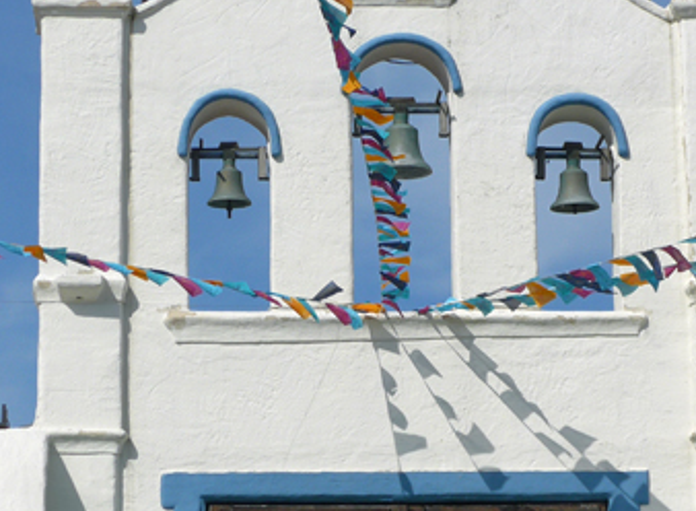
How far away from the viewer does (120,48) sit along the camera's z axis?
14180 millimetres

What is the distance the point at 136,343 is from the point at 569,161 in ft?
11.5

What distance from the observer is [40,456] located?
13.2 metres

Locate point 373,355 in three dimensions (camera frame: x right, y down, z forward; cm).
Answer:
(19, 72, 1375)

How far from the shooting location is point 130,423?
44.6 feet

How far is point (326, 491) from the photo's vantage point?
13.4 m

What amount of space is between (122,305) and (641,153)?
13.0 feet

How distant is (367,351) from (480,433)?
3.29ft

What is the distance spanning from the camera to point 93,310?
13685 mm

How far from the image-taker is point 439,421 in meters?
13.6

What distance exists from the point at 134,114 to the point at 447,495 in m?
3.63

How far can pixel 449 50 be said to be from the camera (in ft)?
47.0

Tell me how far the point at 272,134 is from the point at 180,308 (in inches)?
57.6

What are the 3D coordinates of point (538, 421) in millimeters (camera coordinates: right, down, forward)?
(1359, 1183, 13638)

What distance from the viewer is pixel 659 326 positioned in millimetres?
13856

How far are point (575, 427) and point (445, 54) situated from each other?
2.93 meters

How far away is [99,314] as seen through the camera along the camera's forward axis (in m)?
13.7

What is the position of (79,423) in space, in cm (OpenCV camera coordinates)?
(-190, 118, 1351)
